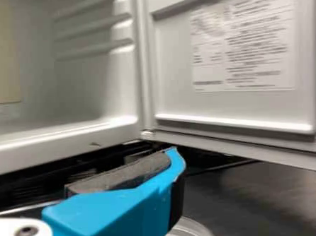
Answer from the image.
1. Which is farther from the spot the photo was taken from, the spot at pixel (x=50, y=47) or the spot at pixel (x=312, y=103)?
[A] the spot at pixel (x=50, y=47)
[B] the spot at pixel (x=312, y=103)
A
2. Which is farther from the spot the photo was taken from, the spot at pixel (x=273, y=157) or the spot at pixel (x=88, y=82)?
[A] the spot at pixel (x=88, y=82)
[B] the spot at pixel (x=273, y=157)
A
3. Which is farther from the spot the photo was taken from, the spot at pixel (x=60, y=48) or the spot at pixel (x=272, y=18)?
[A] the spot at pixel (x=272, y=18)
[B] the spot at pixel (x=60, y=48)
B
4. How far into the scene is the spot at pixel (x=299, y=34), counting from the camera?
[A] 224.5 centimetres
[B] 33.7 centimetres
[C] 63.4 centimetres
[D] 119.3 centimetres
B
